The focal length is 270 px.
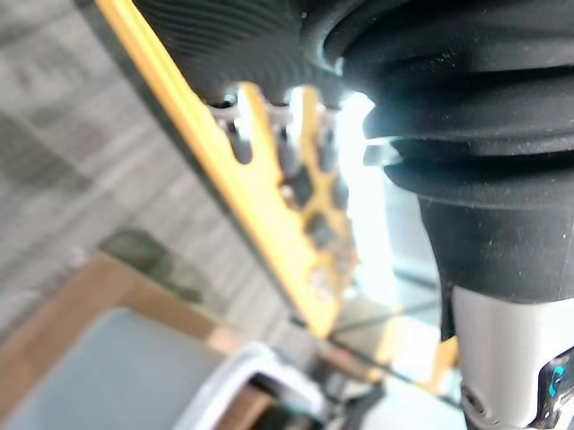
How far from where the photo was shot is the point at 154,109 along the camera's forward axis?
63.3 centimetres

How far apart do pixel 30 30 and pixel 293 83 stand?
61.4 cm

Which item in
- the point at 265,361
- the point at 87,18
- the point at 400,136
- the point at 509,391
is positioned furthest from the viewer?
the point at 87,18

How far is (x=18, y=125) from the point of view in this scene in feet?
1.50

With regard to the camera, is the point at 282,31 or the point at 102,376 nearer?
the point at 282,31

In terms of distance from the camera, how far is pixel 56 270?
0.56 metres

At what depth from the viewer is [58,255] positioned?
21.81 inches

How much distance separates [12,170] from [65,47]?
23.8 centimetres

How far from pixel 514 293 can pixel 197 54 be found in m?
0.11

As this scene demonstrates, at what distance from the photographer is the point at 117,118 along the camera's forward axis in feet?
1.89

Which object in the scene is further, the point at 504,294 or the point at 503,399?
the point at 503,399

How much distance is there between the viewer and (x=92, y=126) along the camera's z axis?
1.788ft

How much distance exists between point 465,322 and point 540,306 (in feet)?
0.07

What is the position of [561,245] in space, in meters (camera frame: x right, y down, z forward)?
(0.056, 0.005, 0.057)

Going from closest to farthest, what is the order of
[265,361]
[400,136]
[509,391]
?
[400,136] → [509,391] → [265,361]

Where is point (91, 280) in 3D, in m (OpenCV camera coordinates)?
(-0.397, 0.113, 0.528)

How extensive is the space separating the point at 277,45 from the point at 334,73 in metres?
0.02

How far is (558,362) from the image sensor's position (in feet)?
0.25

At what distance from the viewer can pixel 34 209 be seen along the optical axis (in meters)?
0.50

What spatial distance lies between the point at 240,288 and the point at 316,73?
3.593ft

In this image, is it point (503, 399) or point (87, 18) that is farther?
point (87, 18)

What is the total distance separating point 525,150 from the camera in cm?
5.2

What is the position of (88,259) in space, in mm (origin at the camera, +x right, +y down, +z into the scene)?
(-435, 76, 570)
